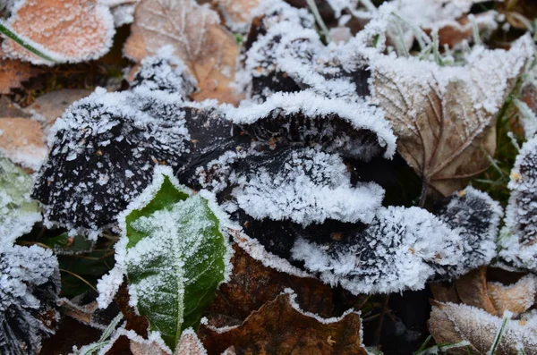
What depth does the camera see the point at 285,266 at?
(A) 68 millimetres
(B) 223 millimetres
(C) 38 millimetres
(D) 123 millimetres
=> B
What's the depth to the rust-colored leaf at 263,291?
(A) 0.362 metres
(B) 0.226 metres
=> B
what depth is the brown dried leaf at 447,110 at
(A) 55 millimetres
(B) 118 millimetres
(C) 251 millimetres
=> C
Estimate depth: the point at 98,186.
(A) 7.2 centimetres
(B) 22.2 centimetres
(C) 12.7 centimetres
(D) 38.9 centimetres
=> B
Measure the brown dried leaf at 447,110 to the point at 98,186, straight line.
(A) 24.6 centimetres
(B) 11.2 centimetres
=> B
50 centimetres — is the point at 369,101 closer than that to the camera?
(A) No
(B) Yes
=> B
